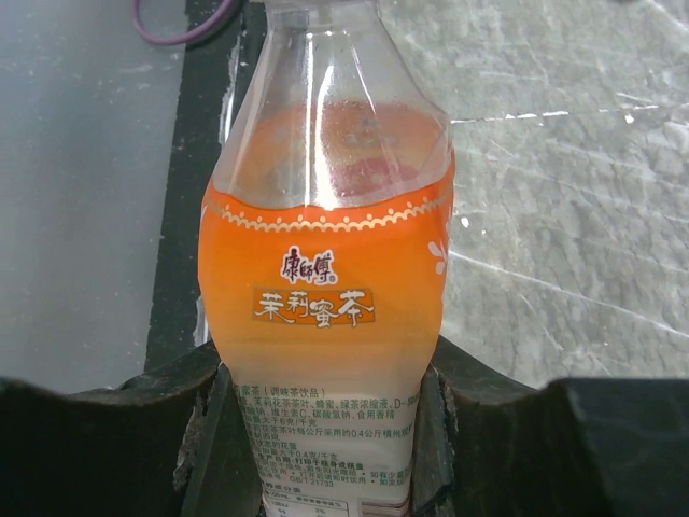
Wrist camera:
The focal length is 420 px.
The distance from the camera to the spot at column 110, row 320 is fourteen inches.
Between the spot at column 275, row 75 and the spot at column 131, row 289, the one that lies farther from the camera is the spot at column 131, row 289.
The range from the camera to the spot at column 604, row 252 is eleven inches.
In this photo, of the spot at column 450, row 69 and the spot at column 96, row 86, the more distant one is the spot at column 96, row 86.
